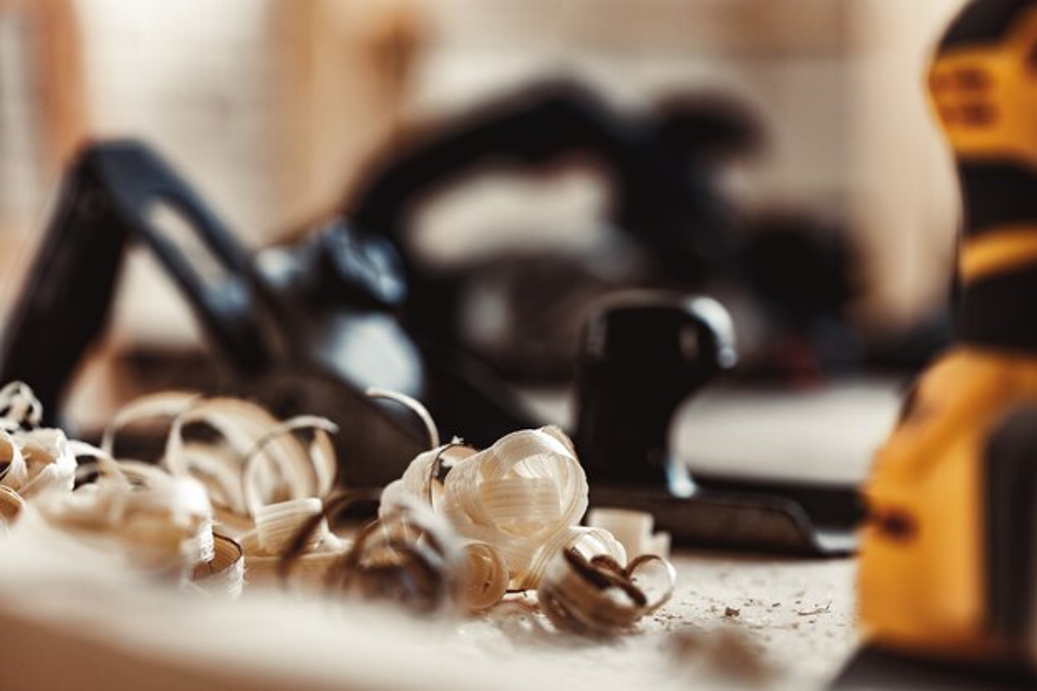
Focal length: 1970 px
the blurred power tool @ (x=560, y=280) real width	7 inches.
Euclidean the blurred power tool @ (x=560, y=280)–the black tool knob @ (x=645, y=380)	24 inches.
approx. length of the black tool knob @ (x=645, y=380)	2 inches.
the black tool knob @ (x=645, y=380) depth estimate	22 inches.
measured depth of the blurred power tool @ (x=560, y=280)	45 inches.
